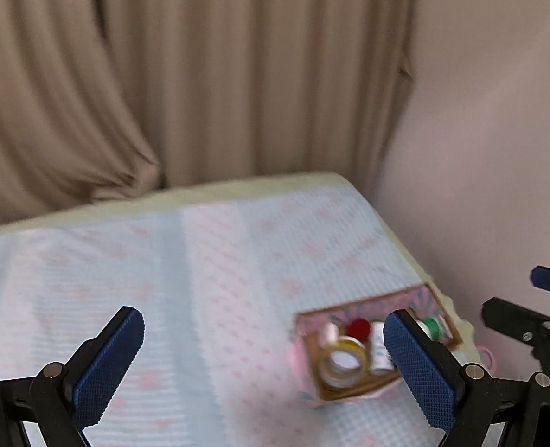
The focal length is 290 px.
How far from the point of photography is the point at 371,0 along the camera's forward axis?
65.5cm

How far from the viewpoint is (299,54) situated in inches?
30.28

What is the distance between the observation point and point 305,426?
1.370ft

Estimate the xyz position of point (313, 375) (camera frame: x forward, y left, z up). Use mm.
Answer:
(413, -65, -244)

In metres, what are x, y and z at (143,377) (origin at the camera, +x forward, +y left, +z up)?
(0.453, 0.253, -0.297)

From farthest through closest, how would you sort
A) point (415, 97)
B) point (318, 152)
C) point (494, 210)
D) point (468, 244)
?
point (318, 152), point (415, 97), point (468, 244), point (494, 210)

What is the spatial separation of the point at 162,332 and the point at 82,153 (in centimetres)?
60.6

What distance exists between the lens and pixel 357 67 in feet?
2.668

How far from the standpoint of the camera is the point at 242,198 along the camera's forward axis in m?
0.884

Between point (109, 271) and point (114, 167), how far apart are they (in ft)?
1.116

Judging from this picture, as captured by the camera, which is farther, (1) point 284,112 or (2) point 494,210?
(1) point 284,112

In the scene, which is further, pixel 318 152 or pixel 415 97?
pixel 318 152

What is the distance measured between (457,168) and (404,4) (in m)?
0.543

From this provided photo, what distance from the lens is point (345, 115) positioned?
37.19 inches

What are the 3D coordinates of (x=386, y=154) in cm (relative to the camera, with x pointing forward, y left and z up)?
(101.1, -42.7, 26.3)

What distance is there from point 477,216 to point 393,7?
0.697 meters

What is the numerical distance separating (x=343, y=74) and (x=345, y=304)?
0.737 m

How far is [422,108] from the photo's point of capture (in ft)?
2.583

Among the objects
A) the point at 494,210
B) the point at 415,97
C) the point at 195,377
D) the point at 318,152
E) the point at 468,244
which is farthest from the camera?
the point at 318,152

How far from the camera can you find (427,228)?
2.861ft

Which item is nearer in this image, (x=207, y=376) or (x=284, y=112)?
(x=207, y=376)

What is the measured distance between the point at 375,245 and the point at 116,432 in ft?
2.519

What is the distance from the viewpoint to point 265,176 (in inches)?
40.32
